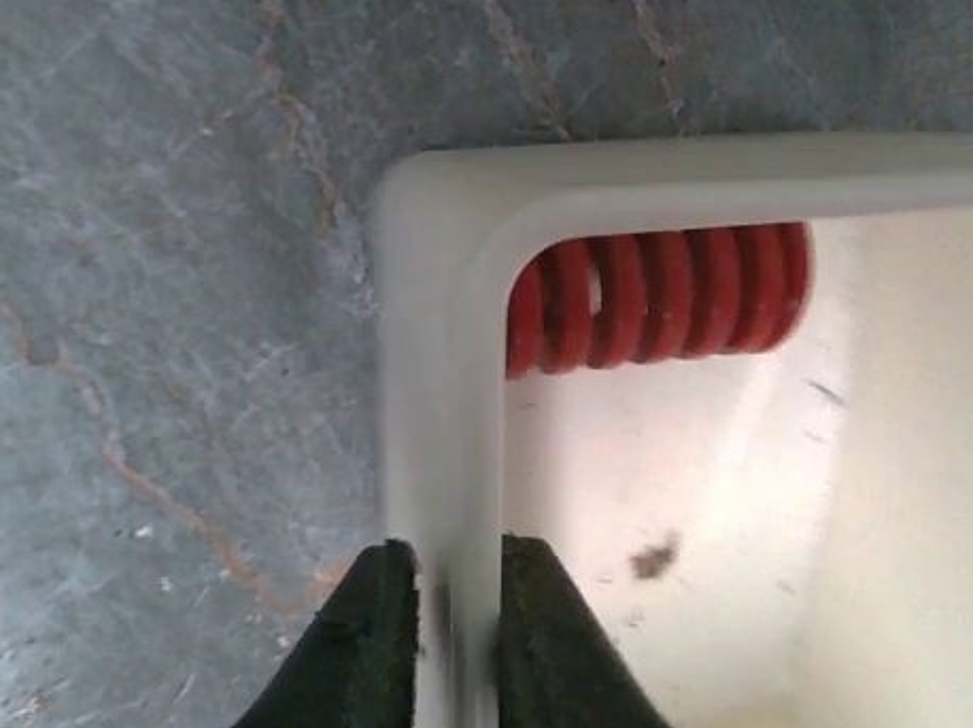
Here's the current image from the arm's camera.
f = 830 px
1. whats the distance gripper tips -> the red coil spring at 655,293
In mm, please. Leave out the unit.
58
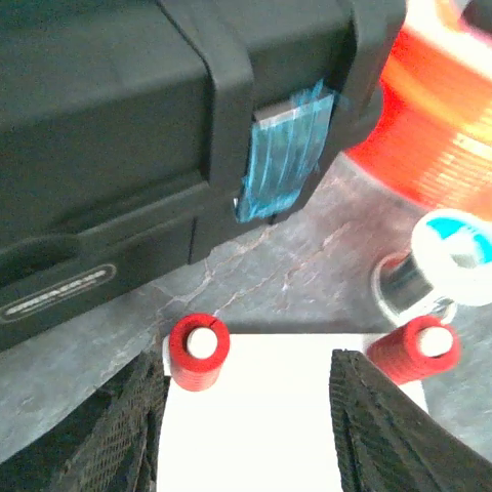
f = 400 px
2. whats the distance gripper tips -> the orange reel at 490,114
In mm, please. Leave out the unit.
250
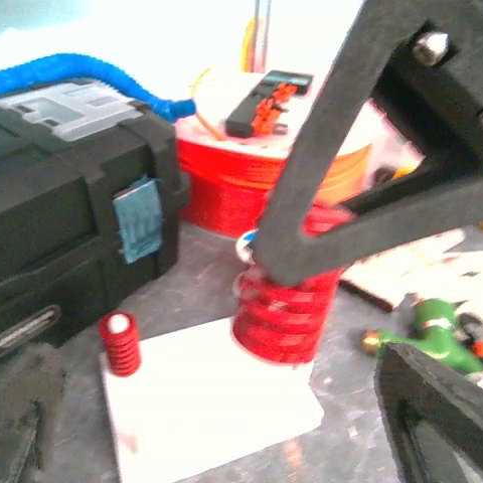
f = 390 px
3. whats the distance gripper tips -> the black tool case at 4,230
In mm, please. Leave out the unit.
232
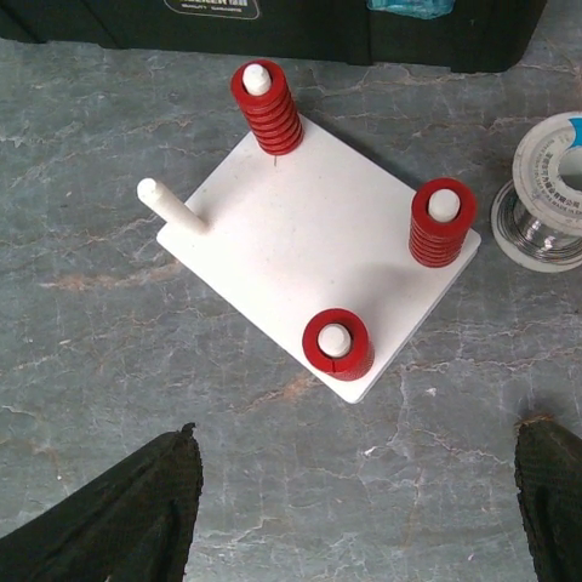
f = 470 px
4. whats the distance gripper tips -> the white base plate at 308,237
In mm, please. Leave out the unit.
195
